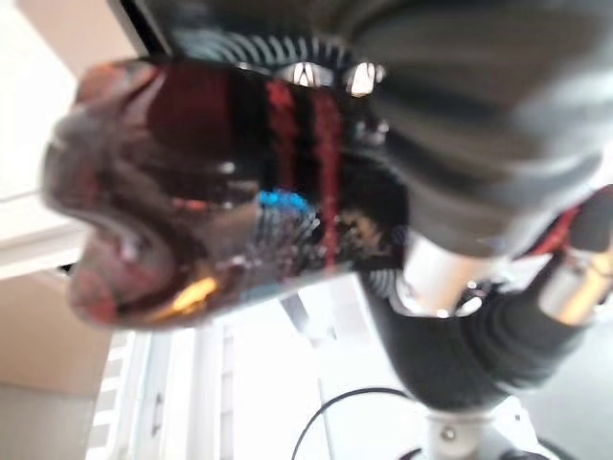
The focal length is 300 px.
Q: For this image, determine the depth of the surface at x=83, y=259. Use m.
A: Roughly 0.069m.
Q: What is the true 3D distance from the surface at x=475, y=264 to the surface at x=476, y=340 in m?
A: Roughly 0.095m.
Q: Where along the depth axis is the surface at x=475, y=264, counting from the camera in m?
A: Roughly 0.083m.
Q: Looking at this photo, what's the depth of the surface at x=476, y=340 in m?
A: Roughly 0.157m.
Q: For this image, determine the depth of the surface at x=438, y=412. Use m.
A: Roughly 0.179m.
